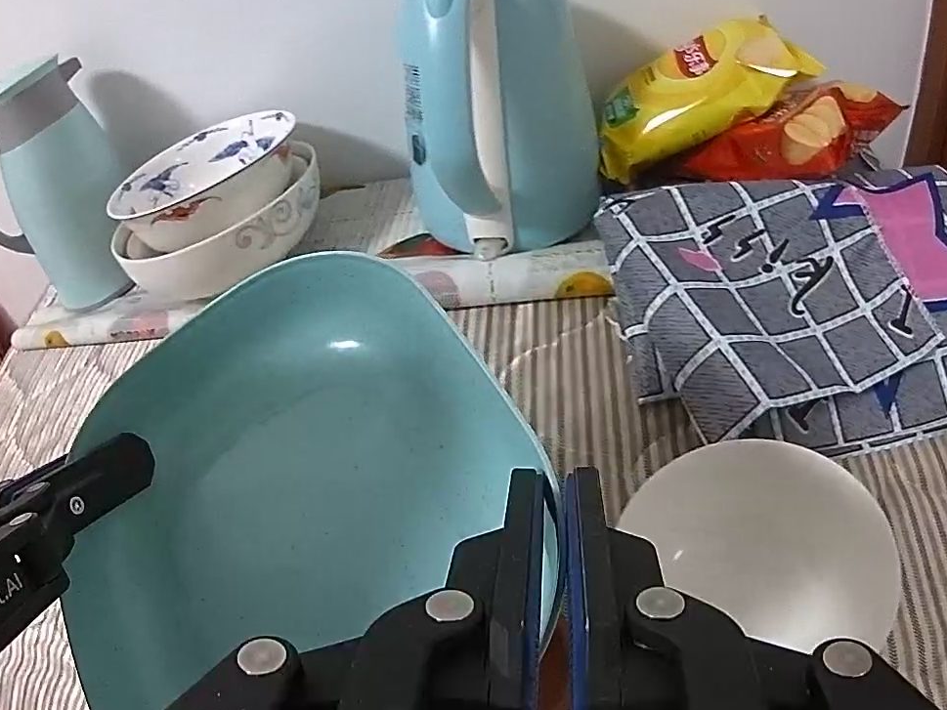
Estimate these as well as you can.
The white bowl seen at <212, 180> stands 4.4 inches high.
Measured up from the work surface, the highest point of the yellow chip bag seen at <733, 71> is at 5.2 inches.
